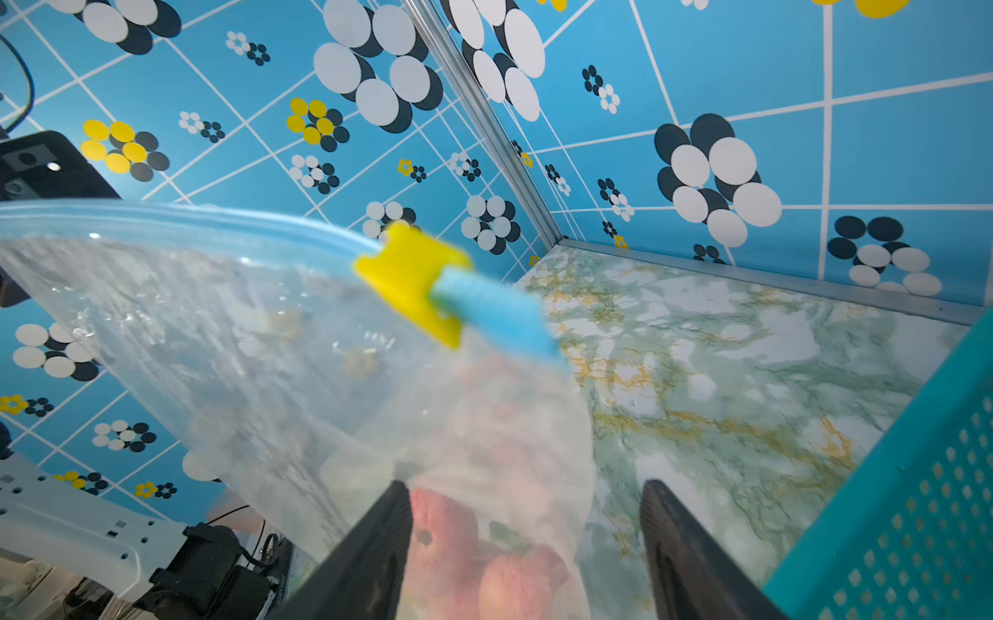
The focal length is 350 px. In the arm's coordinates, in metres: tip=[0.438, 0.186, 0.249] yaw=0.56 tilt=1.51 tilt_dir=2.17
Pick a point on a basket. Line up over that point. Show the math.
Basket: pixel (894, 554)
Spot straight below the gripper: below the image
Error right in the image ≈ 0.109 m
Error up in the image ≈ 0.026 m
Image right, in the arm's axes = (cos(yaw), sin(yaw)) = (cos(0.56), sin(0.56)) = (0.847, 0.531)
Image up, in the arm's axes = (-sin(yaw), cos(yaw)) = (-0.531, 0.847)
Move = error right · image right + error up · image up = 0.109 · (0.847, 0.531) + 0.026 · (-0.531, 0.847) = (0.079, 0.080) m
Target = tip + move = (0.438, 0.186) + (0.079, 0.080) = (0.517, 0.266) m
Length of the move = √(0.079² + 0.080²) = 0.112 m
Lined up to begin with (within 0.02 m)? 0.112 ≥ 0.02, so no
